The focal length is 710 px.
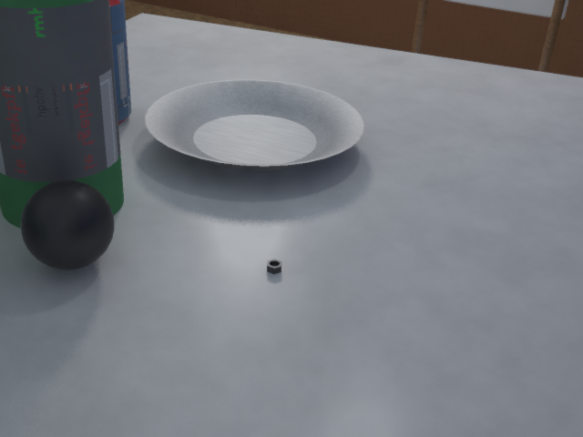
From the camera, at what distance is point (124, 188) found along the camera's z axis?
21.72 inches

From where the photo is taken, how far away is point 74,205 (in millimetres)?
425

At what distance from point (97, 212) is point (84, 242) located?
2.0 centimetres

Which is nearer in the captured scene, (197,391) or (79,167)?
(197,391)

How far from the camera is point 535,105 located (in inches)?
29.95

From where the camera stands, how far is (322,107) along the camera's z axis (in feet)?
2.222

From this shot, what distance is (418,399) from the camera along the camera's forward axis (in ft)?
1.220

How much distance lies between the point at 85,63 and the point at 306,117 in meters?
0.271

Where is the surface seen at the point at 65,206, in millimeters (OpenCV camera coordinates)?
(-136, -7, 423)

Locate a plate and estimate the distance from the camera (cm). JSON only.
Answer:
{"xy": [254, 124], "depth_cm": 66.5}

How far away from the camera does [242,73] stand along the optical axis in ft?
2.621

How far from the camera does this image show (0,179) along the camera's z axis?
19.08 inches

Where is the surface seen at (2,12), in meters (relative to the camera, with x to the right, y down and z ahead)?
(-0.170, -0.121, 0.414)

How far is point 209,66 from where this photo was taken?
814 mm

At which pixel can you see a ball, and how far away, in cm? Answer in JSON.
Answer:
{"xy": [67, 225], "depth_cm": 42.1}

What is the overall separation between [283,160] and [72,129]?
197mm

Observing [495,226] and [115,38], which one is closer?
[495,226]

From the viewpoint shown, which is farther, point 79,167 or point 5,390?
point 79,167

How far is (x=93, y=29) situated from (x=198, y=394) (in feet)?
0.774
